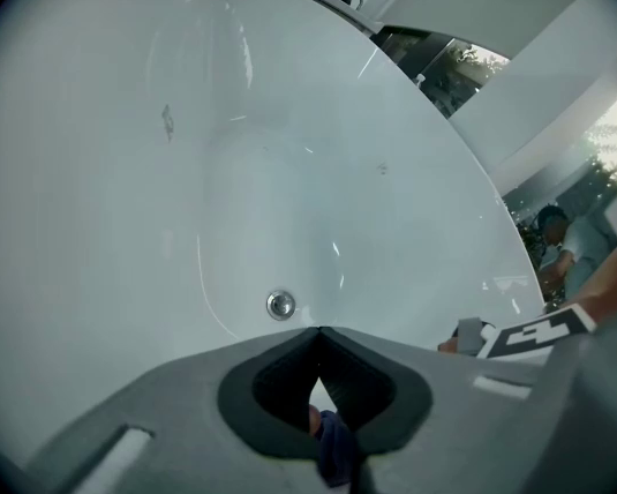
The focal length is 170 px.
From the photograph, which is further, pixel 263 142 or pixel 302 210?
pixel 263 142

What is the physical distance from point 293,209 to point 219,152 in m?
0.315

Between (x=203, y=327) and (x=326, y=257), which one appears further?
(x=326, y=257)

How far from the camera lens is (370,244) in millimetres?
435

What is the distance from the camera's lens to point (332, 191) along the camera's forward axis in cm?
56.3

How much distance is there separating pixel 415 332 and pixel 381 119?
0.608 metres

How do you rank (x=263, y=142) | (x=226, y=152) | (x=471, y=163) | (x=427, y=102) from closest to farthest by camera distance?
(x=471, y=163)
(x=427, y=102)
(x=226, y=152)
(x=263, y=142)

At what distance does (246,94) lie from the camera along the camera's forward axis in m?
0.510

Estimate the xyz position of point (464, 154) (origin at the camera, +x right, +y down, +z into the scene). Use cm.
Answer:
(33.6, -20.5, 27.1)

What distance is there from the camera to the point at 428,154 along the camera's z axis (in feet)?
1.119

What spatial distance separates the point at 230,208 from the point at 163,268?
22.3cm

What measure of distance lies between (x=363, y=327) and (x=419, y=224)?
27.3cm

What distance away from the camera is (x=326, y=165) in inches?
23.86

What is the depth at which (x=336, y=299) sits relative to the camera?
0.431m

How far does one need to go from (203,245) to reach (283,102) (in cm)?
62.6

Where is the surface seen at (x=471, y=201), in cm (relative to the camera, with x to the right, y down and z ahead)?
(32.1, -9.2, 25.9)

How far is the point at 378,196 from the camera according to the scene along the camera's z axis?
445 millimetres

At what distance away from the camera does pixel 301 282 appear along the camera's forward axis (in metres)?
0.431

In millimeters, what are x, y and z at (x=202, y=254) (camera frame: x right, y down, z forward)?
(-245, 17, 373)

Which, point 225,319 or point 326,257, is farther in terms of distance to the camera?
point 326,257

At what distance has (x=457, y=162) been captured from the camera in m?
0.285

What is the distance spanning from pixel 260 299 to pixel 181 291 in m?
0.171

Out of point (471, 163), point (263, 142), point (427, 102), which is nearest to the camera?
point (471, 163)
